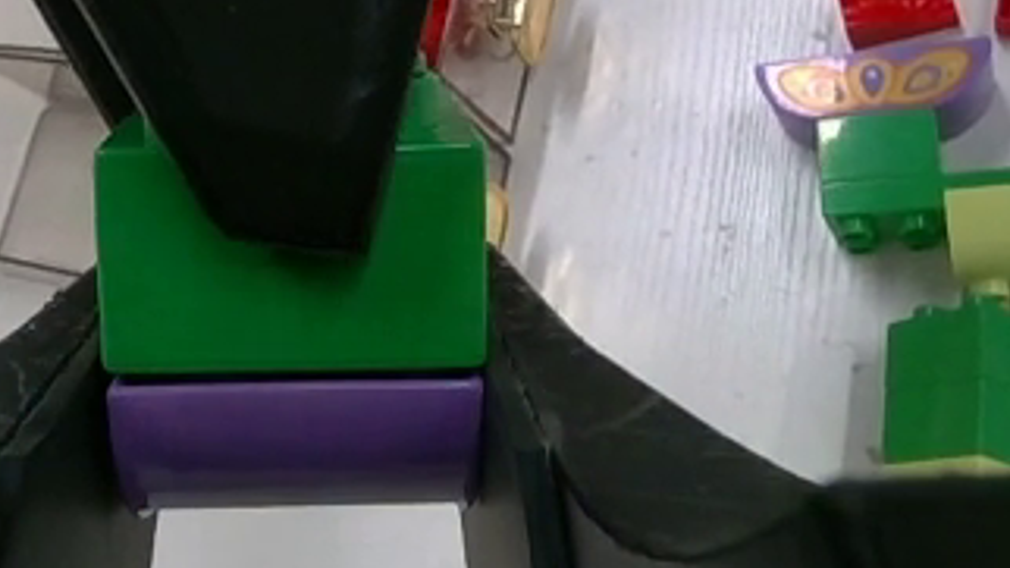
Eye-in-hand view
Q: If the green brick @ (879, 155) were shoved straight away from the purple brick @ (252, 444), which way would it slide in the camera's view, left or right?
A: Right
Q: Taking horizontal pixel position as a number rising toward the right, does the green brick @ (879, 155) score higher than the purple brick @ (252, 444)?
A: Yes
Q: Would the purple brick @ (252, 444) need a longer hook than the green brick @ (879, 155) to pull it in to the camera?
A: No
